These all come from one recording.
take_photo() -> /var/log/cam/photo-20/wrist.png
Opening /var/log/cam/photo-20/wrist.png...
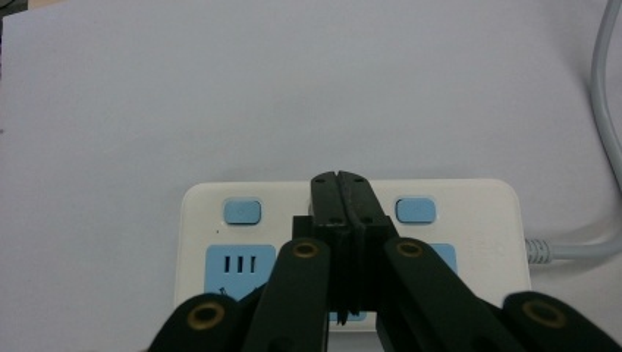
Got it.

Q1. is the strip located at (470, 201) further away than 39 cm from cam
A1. nope

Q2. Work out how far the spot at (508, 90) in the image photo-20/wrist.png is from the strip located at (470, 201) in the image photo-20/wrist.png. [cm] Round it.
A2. 12

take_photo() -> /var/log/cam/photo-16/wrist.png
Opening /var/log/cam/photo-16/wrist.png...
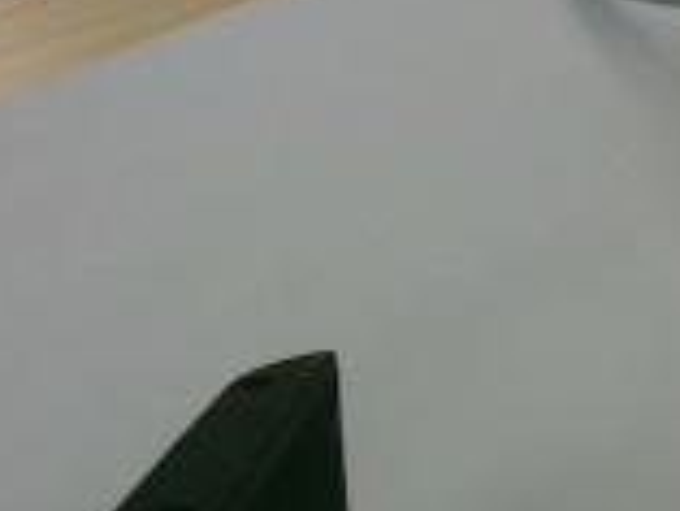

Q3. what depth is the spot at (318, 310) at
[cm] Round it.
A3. 27

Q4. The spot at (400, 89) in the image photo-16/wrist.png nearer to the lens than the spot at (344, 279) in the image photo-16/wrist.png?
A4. nope

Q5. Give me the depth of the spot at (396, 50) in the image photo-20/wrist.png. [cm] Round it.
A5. 24

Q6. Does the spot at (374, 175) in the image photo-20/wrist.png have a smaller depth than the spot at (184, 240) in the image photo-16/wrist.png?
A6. yep

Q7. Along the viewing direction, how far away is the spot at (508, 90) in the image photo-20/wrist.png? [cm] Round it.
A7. 22

